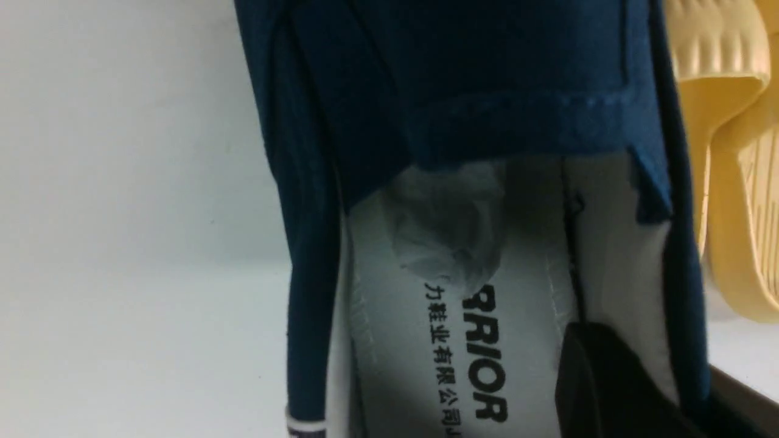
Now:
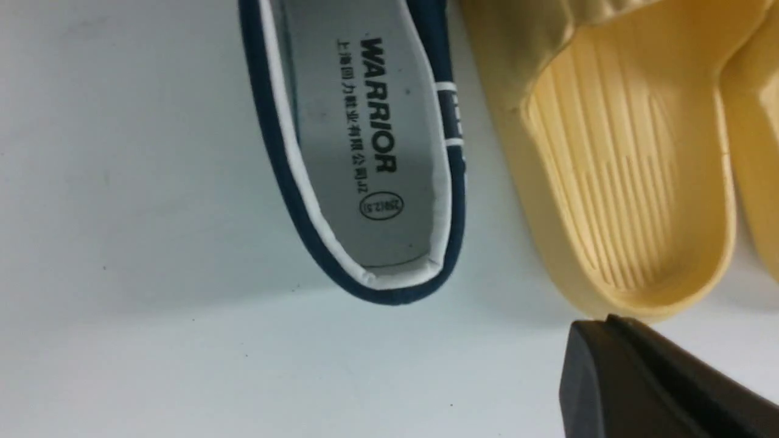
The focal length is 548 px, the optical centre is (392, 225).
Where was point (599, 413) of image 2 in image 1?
on the gripper
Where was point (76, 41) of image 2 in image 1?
[206, 43]
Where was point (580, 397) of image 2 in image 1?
on the gripper
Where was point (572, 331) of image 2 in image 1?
on the gripper
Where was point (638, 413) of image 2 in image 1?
on the gripper
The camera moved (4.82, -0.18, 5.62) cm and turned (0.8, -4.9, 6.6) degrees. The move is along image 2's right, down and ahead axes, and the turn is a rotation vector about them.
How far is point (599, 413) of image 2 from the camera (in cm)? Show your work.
Same point in image 1: it moves with the camera, so can't triangulate
Estimated depth ≈ 8.8 cm
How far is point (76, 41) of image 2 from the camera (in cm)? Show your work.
Same point in image 1: (206, 43)
Lens distortion: small
With the camera's turn undone = (206, 43) rotated by (-0.8, 4.9, -6.6) degrees = (239, 75)
Parallax in x = 239 - 76 = 163 px
Pixels from centre = 239 - 392 = -153 px
Depth = (focal length × move right - pixels from centre × move ahead) / parallax = (548 × 4.82 - (-153) × 5.62) / 163 = (2641.36 - (-859.86)) / 163 = 3501.22 / 163 = 21.5 cm
